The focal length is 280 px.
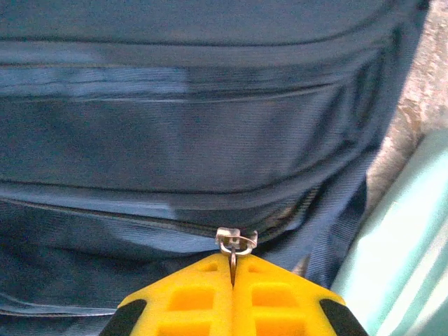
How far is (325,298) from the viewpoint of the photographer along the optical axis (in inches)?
2.49

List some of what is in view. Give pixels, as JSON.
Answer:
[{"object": "backpack", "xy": [210, 126]}]

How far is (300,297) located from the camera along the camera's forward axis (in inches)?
2.53

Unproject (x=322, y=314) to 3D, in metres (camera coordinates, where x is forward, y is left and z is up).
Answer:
(0.057, -0.021, -0.031)

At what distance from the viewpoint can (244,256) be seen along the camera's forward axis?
87 mm

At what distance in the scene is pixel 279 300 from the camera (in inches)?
2.83

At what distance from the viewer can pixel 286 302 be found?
7.1 centimetres

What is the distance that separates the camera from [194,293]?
0.236ft

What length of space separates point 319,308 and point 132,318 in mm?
40

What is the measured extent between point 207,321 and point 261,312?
1.2 cm

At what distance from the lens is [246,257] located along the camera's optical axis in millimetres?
86

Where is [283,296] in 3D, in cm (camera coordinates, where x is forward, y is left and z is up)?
(7.1, -1.6, -3.3)

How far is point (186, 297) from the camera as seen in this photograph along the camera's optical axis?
0.237ft
